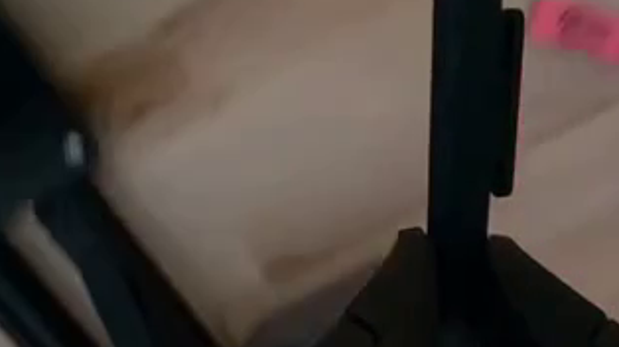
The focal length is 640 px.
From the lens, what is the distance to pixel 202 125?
315 mm

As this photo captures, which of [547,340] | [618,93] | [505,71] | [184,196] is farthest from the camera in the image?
[184,196]

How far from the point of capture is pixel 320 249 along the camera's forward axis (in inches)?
13.00

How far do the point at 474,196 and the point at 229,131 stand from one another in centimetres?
23.2

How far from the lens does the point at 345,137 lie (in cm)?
31.0

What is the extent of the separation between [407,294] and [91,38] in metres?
0.263

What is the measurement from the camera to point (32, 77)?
0.295m

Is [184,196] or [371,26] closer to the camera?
[371,26]

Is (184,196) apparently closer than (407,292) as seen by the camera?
No

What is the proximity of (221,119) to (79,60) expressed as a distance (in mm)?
69

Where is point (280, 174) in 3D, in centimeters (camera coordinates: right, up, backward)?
(-1.3, 0.0, -31.9)

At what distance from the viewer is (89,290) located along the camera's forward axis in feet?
1.043

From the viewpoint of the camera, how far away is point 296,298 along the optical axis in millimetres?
340

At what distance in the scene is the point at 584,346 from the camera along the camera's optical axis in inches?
2.51

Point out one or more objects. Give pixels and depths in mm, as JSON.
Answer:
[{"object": "black pen", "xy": [462, 93], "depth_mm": 88}]

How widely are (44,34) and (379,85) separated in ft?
0.506

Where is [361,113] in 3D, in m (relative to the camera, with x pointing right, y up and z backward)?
(0.026, 0.029, -0.305)

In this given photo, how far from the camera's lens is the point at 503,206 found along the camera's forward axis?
1.026 feet
